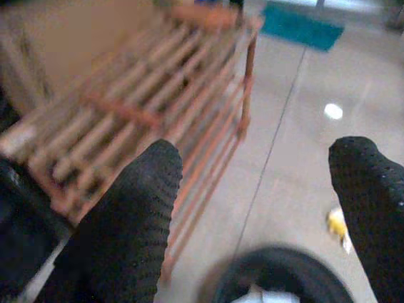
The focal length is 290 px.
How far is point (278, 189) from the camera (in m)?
0.88
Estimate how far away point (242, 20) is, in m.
0.72
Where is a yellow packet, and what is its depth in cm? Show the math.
Pixel: (337, 224)
Opposite edges: (331, 208), (344, 250)
Span in pixels = √((344 - 331)² + (250 - 208)²) = 44 px
Real span ≈ 11.4 cm
Distance from the camera = focal length × real span / span in pixels = 290 × 11.4 / 44 = 75.1 cm
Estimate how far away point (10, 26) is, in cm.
42.7
